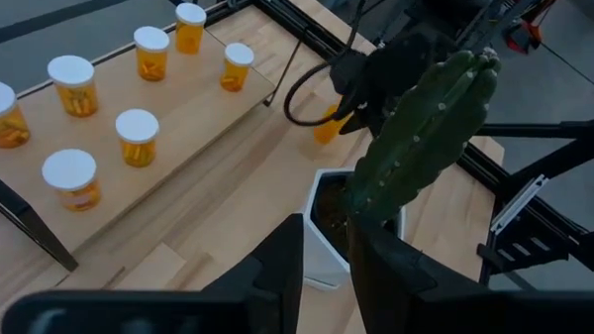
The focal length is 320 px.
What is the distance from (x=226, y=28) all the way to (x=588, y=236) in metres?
0.948

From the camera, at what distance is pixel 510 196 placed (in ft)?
2.351

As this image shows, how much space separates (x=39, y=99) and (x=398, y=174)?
0.447 metres

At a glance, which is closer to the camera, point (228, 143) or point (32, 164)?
point (32, 164)

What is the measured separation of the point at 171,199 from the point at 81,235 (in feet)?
0.399

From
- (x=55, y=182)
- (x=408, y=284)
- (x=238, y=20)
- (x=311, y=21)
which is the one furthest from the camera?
(x=311, y=21)

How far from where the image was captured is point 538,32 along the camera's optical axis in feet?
11.134

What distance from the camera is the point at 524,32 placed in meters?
3.419

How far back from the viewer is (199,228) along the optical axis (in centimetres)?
44.8

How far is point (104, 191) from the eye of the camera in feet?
1.258

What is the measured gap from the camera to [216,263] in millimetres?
432

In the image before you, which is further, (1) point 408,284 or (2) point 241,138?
(2) point 241,138

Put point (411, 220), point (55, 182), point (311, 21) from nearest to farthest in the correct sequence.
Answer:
point (55, 182), point (411, 220), point (311, 21)

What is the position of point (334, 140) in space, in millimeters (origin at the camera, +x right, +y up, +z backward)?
(73, 52, -632)

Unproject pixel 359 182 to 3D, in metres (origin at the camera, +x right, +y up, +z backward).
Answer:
(0.068, -0.017, -0.344)

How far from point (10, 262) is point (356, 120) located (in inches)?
18.34

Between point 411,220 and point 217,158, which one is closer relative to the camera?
point 217,158

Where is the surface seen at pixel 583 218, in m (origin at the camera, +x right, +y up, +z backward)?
(2.019, -0.363, -2.205)

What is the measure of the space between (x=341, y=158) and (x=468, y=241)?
0.309 m

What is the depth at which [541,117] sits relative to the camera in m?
2.747

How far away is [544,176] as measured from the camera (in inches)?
25.82

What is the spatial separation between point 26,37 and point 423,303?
6.565ft

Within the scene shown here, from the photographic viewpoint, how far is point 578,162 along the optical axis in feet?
1.978
